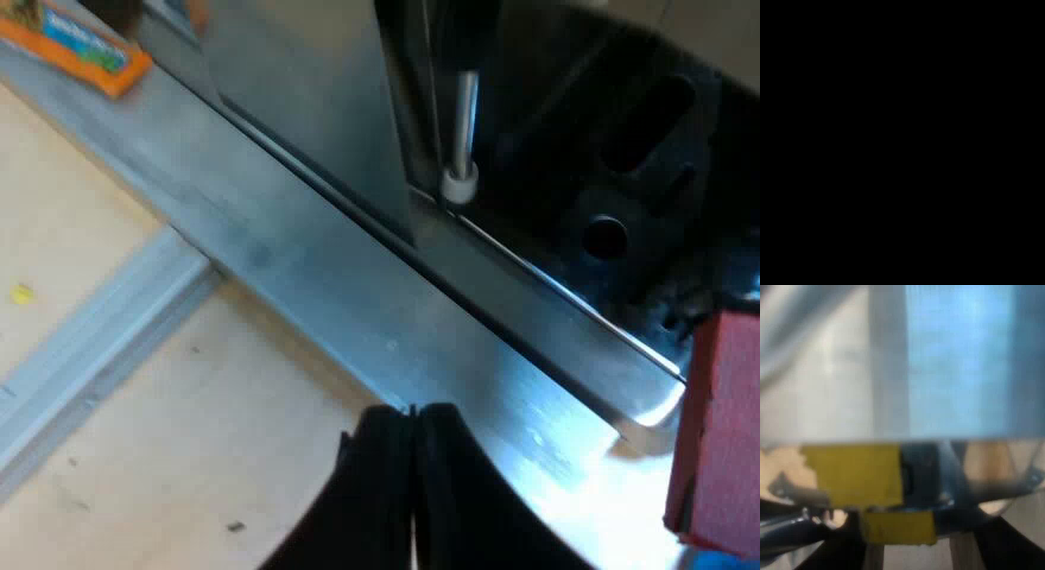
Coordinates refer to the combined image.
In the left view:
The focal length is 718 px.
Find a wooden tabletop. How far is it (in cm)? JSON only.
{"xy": [177, 475], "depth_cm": 33.1}
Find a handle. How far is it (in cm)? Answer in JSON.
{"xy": [717, 440], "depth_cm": 15.5}
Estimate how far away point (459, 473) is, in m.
0.09
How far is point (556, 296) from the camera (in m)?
0.29
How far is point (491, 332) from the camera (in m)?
0.29
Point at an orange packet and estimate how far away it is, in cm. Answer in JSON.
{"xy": [89, 55], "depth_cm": 33.0}
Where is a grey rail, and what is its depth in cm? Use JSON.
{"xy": [95, 343], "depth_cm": 32.3}
